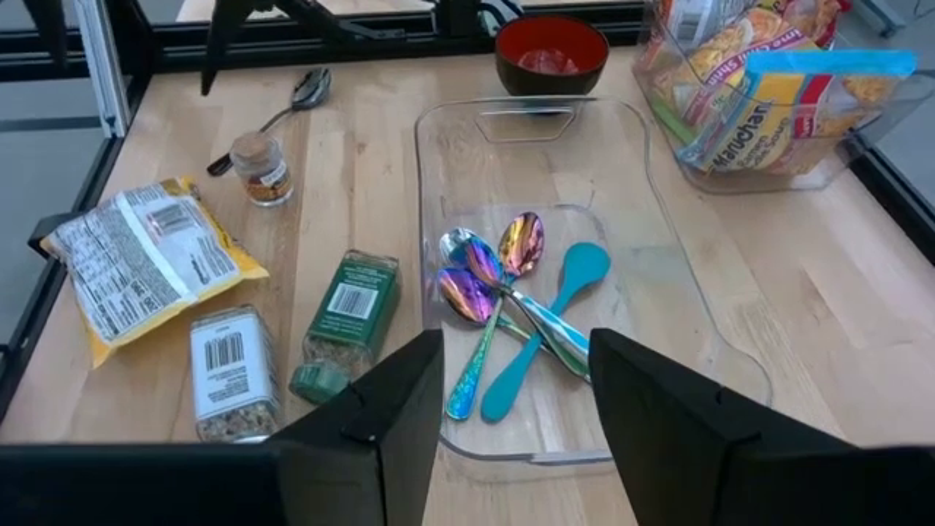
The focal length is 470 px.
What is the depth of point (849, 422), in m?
0.320
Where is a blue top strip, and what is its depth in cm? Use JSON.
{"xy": [852, 60], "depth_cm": 33.7}
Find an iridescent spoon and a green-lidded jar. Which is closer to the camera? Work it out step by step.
Iridescent spoon: at (523, 234), depth ≈ 38.2 cm
Green-lidded jar: at (342, 344), depth ≈ 30.3 cm
Depths: 30.3 < 38.2
Answer: green-lidded jar
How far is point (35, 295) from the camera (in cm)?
36.6
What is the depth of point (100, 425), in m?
0.311
